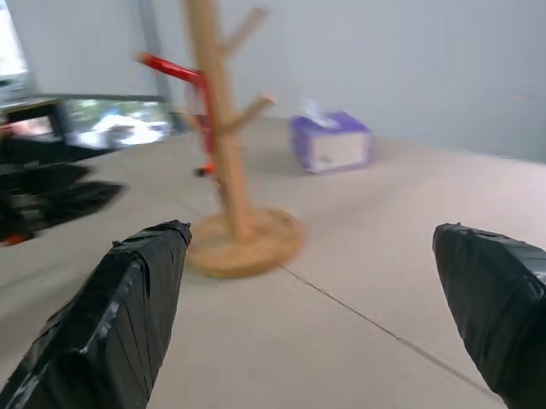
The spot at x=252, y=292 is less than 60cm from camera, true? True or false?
True

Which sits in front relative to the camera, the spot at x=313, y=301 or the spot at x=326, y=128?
spot at x=313, y=301

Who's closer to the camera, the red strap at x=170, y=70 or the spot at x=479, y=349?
spot at x=479, y=349

